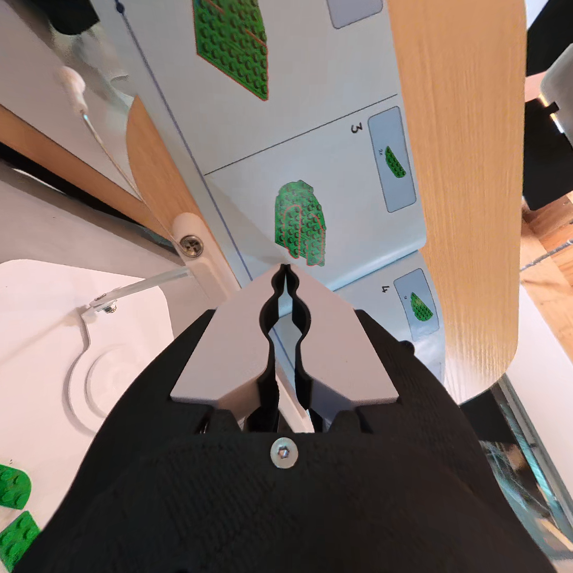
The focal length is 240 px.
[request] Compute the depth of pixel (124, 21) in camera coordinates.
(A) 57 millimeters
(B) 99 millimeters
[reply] (B) 99 millimeters
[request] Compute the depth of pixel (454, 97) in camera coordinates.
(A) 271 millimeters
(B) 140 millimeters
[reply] (B) 140 millimeters
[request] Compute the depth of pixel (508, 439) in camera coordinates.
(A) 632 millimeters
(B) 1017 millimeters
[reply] (B) 1017 millimeters
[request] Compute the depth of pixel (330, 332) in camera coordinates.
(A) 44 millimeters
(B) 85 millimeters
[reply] (B) 85 millimeters
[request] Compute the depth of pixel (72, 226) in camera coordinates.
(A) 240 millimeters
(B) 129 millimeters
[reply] (A) 240 millimeters
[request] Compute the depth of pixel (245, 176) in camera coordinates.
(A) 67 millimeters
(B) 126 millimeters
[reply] (B) 126 millimeters
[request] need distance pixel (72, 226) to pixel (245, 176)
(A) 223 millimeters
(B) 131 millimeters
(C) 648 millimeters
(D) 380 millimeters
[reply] (A) 223 millimeters
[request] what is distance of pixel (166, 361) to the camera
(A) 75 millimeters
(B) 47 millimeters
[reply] (A) 75 millimeters
